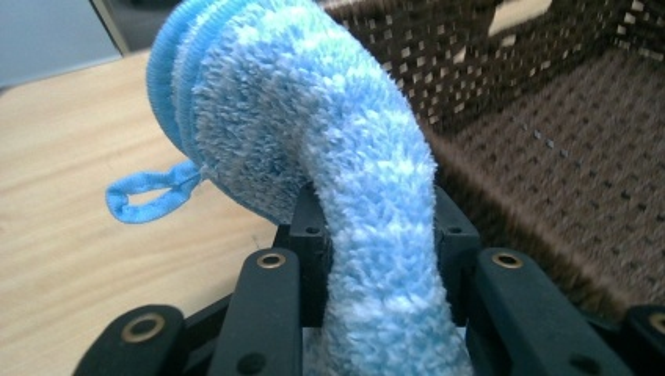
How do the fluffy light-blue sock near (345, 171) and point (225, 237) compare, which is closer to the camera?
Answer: The fluffy light-blue sock near (345, 171) is nearer the lens.
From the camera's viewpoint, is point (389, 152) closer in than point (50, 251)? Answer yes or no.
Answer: Yes
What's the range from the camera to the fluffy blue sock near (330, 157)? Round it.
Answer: 3 in from the camera.
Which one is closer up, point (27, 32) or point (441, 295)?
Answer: Point (441, 295) is closest.
